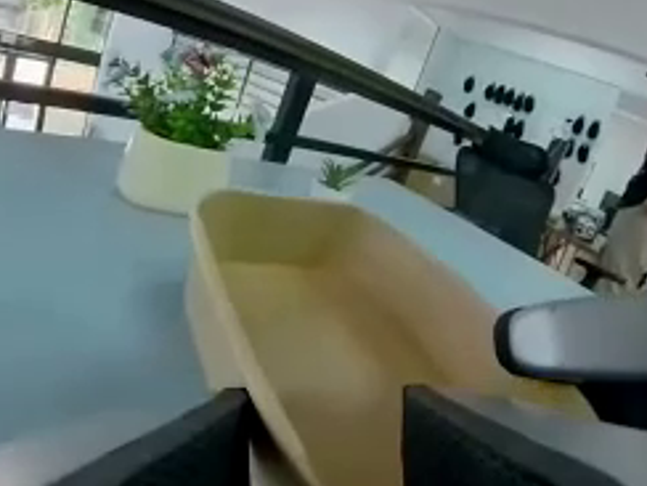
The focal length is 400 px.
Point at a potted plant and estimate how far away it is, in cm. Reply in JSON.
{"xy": [184, 104], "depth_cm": 40.0}
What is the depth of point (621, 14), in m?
2.74
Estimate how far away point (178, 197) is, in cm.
41.3
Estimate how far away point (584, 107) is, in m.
4.38
